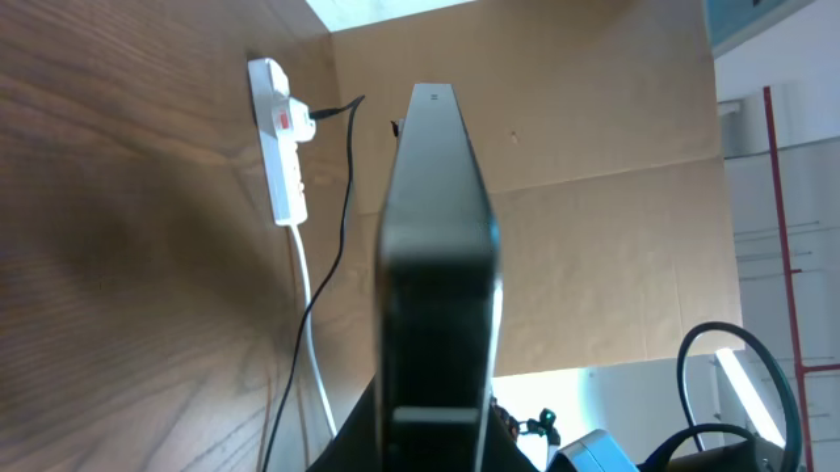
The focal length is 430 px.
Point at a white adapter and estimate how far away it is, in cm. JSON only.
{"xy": [284, 122], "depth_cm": 50.6}
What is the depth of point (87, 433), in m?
0.245
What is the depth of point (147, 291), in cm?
30.6
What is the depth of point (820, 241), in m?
3.123
